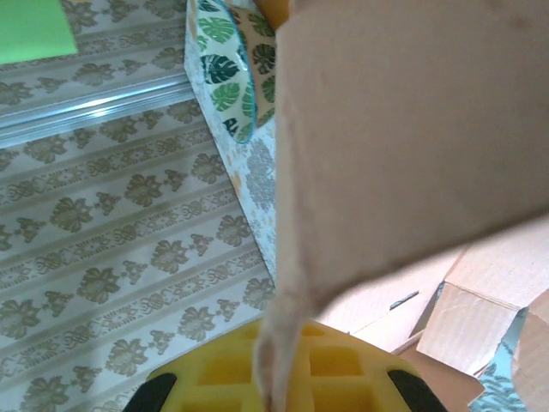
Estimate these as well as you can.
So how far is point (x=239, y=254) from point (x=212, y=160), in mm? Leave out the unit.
206
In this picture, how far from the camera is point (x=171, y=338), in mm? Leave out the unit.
632
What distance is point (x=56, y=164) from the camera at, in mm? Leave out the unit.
624
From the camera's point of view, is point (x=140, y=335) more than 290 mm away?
yes
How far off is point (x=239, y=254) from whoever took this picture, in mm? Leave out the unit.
696
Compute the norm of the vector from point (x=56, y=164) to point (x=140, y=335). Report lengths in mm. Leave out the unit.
357
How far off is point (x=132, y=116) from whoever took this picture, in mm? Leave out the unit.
680
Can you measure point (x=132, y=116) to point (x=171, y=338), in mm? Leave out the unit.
447
